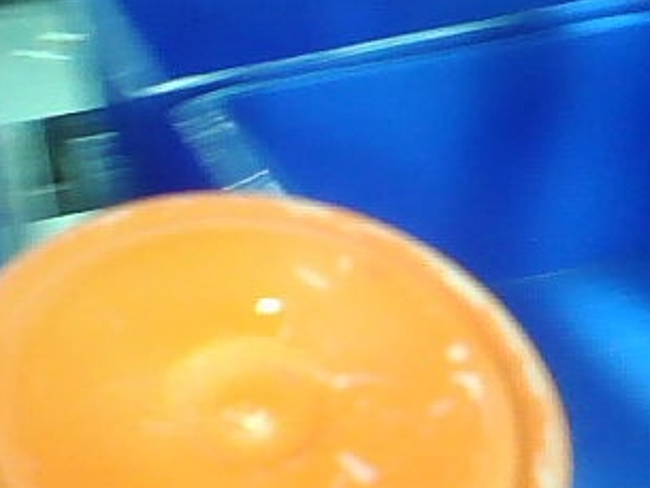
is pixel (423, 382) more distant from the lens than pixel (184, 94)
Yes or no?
no
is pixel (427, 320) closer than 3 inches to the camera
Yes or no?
no
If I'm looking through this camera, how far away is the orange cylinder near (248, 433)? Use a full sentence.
Looking through the camera, the orange cylinder near (248, 433) is about 3.4 inches away.
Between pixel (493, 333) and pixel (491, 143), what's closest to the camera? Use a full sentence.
Between pixel (491, 143) and pixel (493, 333), the nearer to the camera turns out to be pixel (493, 333).
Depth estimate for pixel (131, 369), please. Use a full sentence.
Pixel (131, 369) has a depth from the camera of 3.5 inches.
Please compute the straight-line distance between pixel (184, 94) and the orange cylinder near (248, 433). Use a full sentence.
The actual distance between pixel (184, 94) and the orange cylinder near (248, 433) is close to 20.3 inches.
